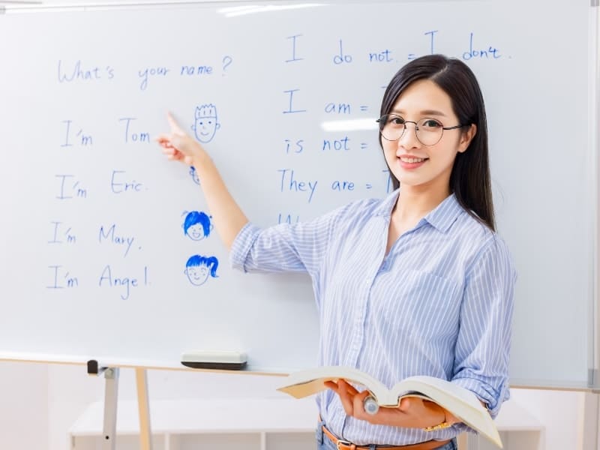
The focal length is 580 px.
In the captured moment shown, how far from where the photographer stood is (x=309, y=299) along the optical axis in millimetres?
1328

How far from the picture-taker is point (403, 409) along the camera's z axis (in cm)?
93

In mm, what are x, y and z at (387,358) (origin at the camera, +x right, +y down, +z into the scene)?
(155, 236, 1036)

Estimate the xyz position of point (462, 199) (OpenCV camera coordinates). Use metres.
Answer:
(0.30, -0.05, 1.10)

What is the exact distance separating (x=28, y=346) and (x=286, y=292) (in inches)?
25.3

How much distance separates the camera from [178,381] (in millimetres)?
2207

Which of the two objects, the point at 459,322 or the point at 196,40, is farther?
the point at 196,40

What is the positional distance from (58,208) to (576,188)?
1172 mm

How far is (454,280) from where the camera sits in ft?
3.32

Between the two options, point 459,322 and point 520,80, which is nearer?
point 459,322

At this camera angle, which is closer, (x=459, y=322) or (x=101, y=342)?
(x=459, y=322)

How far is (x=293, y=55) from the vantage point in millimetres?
1312

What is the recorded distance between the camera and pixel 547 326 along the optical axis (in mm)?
1237

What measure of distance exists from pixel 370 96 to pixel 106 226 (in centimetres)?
68

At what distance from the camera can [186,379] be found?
7.23 ft

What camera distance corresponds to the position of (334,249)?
119cm

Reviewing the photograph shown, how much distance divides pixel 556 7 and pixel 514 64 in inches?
5.6

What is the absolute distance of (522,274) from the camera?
4.07 feet

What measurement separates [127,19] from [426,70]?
73 centimetres

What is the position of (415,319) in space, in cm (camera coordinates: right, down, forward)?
(20, 17, 102)

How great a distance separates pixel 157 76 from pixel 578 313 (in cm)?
107
